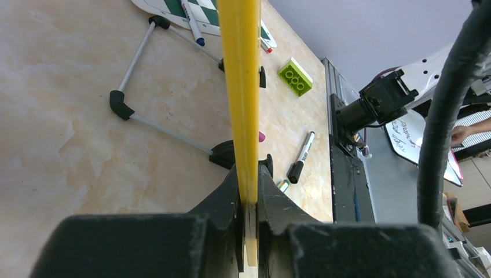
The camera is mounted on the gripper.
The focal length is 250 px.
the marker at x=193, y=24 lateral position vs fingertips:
76 millimeters left
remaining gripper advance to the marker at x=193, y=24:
251 millimeters
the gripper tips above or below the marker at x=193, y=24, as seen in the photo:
below
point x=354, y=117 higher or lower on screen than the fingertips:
higher
